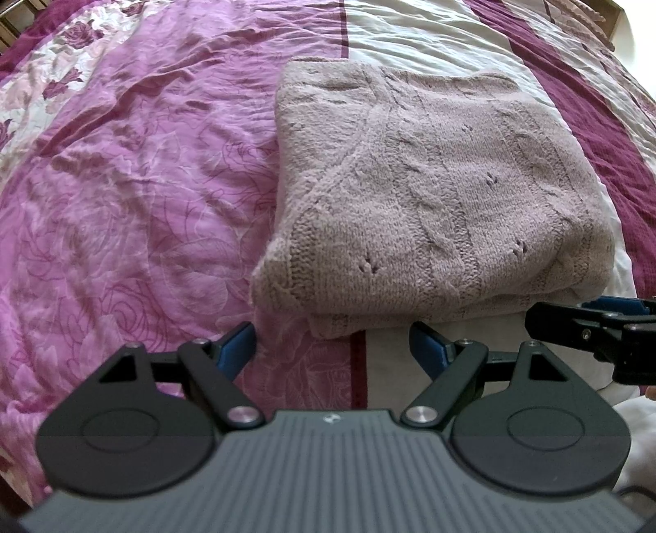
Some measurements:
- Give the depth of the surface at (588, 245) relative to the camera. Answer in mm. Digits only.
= 126
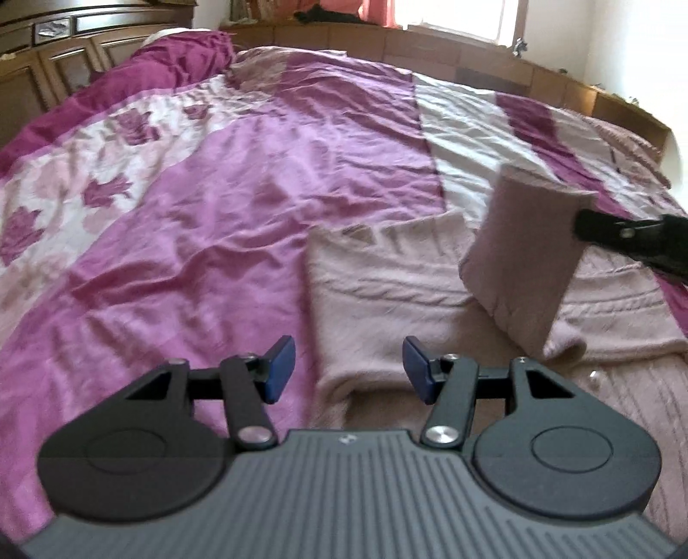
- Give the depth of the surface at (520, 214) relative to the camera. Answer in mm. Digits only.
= 191
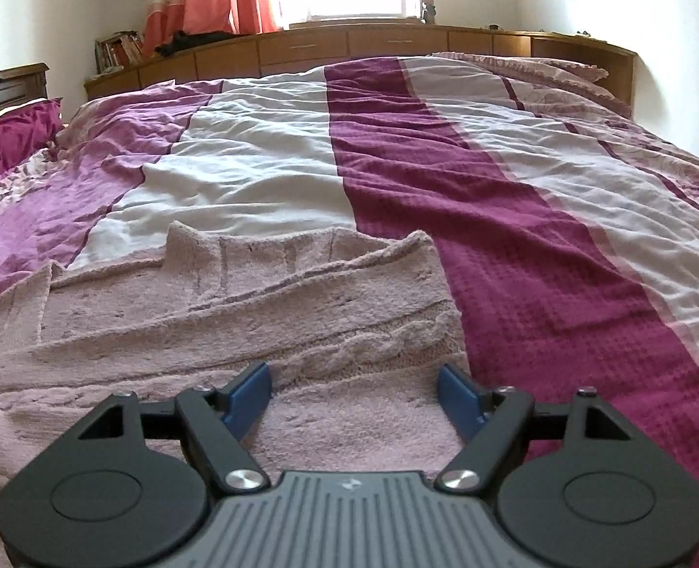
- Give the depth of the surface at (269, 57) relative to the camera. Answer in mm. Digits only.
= 1821
